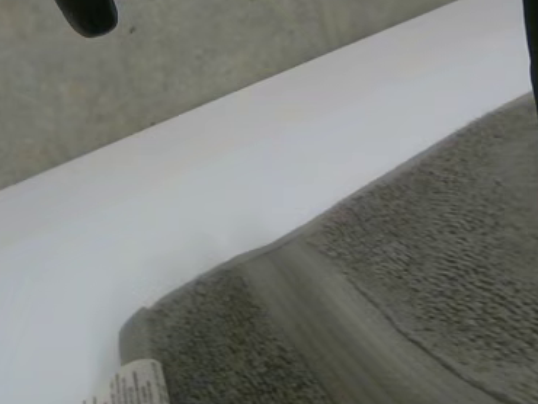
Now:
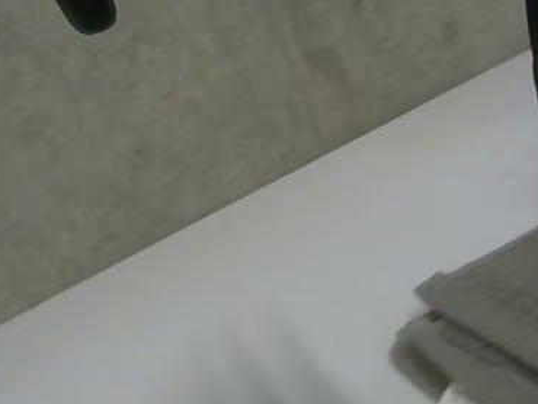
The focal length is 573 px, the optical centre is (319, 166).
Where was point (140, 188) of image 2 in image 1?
[132, 69]
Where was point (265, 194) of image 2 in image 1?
[263, 87]
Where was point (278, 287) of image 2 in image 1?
[279, 173]
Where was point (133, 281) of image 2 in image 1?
[121, 163]
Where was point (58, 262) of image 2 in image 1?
[42, 139]
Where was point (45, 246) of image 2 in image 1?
[29, 121]
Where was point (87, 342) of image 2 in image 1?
[74, 218]
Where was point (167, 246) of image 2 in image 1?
[158, 132]
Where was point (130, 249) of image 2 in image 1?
[118, 133]
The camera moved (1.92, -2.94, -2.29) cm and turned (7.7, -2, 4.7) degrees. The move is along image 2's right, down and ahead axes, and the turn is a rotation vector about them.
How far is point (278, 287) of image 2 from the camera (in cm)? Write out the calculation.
Match in image 1: (279, 173)
Lens distortion: small
Without the rotation = (279, 173) rotated by (-7.7, 2, -4.7) degrees = (303, 253)
Parallax in y = 253 - 287 = -34 px
Pixels from centre = 253 - 166 = 87 px
Depth = (focal length * move down - pixels from centre * move ahead) / parallax = (573 * (-2.94) - 87 * (-2.29)) / (-34) = (-1684.62 - (-199.23)) / (-34) = -1485.39 / (-34) = 43.7 cm
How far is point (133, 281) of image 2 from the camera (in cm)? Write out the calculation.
Match in image 1: (121, 163)
Lens distortion: small
Without the rotation = (121, 163) rotated by (-7.7, 2, -4.7) degrees = (145, 255)
Parallax in y = 255 - 281 = -26 px
Pixels from centre = 255 - 166 = 89 px
Depth = (focal length * move down - pixels from centre * move ahead) / parallax = (573 * (-2.94) - 89 * (-2.29)) / (-26) = (-1684.62 - (-203.81)) / (-26) = -1480.81 / (-26) = 57.0 cm
